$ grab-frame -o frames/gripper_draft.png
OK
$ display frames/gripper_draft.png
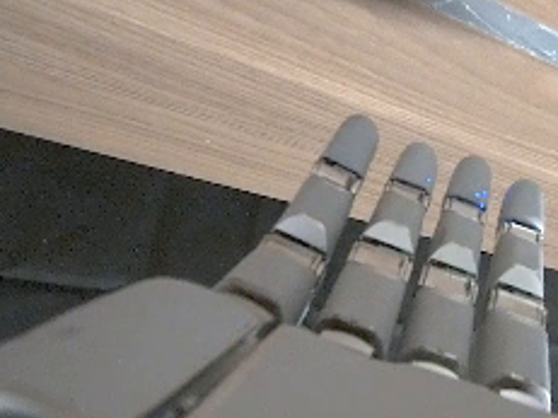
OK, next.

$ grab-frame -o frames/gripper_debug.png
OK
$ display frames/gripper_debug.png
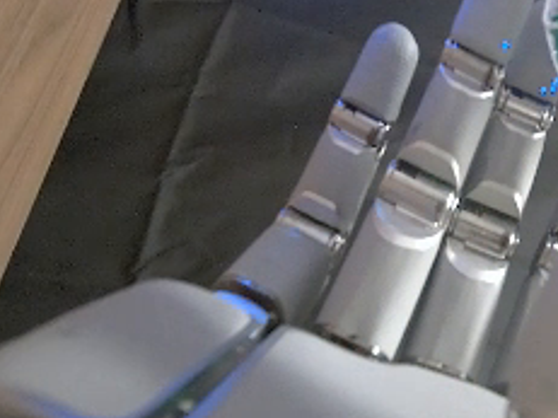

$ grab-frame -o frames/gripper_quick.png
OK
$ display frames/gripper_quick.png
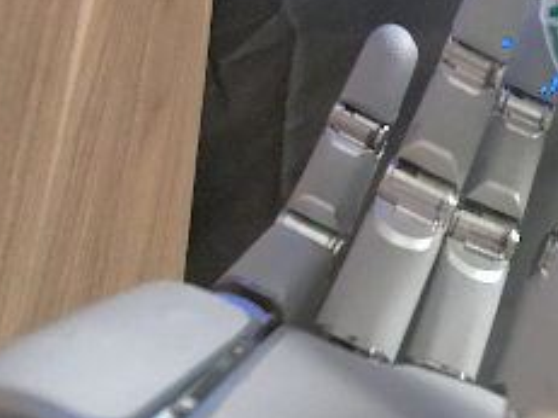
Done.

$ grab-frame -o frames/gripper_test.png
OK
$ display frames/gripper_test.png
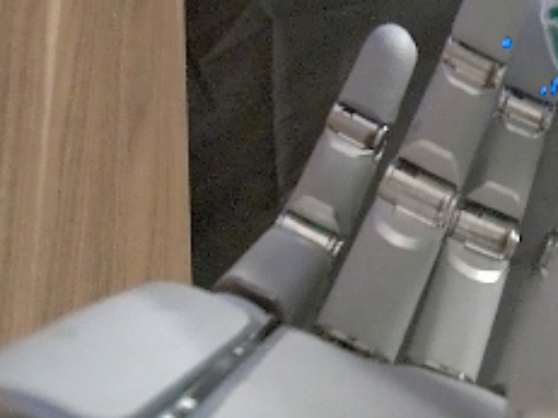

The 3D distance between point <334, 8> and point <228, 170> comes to 19.3 cm.
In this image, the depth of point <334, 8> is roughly 58.7 cm.
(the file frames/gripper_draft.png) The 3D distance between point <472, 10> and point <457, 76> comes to 4.6 cm.
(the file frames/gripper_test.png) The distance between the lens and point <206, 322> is 8.3 cm.
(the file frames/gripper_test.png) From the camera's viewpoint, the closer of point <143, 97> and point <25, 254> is point <25, 254>.
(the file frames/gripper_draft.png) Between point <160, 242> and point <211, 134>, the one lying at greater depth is point <160, 242>.
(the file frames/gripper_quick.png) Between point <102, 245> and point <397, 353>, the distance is 30.1 cm.
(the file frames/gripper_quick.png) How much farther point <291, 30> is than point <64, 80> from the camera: 24.8 cm.
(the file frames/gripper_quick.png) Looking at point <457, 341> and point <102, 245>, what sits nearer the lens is point <457, 341>.
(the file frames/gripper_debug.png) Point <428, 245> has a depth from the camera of 10.9 cm.
